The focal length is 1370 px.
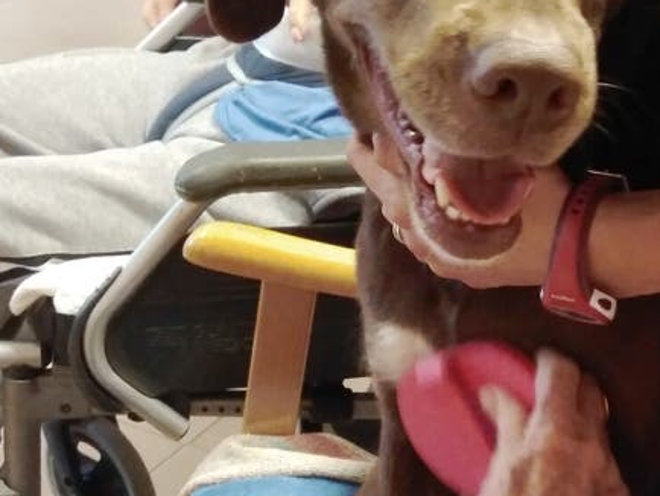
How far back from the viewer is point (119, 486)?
209 centimetres

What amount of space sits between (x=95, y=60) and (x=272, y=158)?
0.84 m

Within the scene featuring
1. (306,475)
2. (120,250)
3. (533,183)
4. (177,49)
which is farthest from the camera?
(177,49)

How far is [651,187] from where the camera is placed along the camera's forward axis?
106cm

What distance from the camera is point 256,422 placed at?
5.26 ft

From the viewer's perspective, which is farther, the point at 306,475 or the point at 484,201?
the point at 306,475

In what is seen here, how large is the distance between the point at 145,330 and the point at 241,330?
129mm

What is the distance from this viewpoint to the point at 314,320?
166 cm

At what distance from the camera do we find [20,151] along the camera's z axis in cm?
213

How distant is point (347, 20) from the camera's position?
1091 mm

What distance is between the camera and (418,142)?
1.03m

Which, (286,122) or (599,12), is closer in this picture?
(599,12)

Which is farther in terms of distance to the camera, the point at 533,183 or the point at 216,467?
the point at 216,467

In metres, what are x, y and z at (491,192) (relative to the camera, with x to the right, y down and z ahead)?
(0.11, -0.04, 0.98)

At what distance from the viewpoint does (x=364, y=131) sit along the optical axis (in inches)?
46.5

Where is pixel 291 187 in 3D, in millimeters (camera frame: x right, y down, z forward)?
(-42, -64, 1485)

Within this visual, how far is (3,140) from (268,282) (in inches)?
31.1

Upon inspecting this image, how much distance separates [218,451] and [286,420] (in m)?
0.09

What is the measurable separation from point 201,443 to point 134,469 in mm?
561

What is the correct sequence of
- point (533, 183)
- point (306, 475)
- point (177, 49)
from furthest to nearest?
1. point (177, 49)
2. point (306, 475)
3. point (533, 183)

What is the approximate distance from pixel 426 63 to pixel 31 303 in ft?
2.88

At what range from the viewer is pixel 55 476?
211cm

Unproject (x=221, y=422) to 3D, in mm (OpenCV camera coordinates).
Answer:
(-203, 325, 2539)
